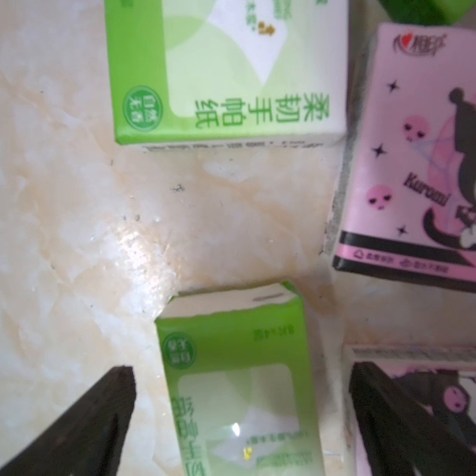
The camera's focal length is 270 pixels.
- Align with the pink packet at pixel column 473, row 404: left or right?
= right
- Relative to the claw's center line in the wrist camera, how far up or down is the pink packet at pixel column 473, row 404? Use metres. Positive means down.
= 0.003
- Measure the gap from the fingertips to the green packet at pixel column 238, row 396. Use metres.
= 0.004
